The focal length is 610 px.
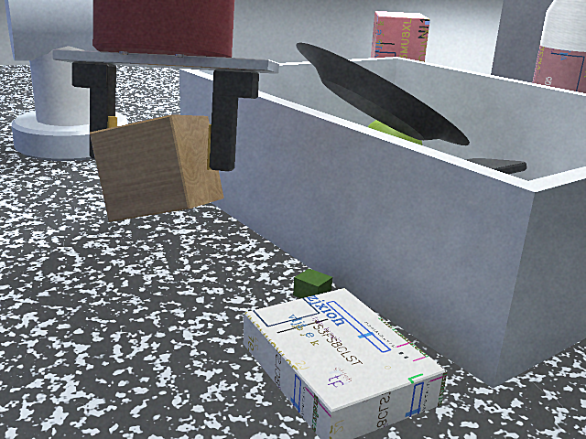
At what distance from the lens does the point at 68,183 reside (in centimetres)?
63.0

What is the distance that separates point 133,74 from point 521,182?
1068mm

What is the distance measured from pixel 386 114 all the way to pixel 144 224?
23.8 centimetres

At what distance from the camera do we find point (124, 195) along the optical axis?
0.340 m

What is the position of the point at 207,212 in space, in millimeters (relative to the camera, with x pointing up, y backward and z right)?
(7, -574, -81)

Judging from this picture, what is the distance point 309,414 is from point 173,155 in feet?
0.506

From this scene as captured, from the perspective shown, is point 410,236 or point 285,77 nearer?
point 410,236

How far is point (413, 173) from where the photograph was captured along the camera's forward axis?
36.6cm

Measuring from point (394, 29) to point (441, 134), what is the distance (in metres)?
0.279

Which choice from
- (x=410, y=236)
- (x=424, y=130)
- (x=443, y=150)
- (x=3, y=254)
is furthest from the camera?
(x=443, y=150)

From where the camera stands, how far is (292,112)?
45.6 centimetres

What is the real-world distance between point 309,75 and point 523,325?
41.7cm

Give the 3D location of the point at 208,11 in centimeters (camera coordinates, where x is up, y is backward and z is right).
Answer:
(11.0, -31.9, -4.5)

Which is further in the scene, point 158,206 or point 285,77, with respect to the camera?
point 285,77

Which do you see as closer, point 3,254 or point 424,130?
point 3,254

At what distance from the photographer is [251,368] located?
0.356 meters

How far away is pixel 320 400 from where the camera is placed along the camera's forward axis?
0.298 metres

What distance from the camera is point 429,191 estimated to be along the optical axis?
14.11 inches

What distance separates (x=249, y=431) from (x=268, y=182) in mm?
239

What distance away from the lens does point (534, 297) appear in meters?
0.339

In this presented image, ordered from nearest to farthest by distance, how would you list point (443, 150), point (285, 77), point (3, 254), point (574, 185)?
point (574, 185) < point (3, 254) < point (285, 77) < point (443, 150)

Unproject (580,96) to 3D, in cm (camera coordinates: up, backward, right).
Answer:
(11.5, -56.8, 27.0)

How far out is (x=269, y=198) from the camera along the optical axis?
50.6cm
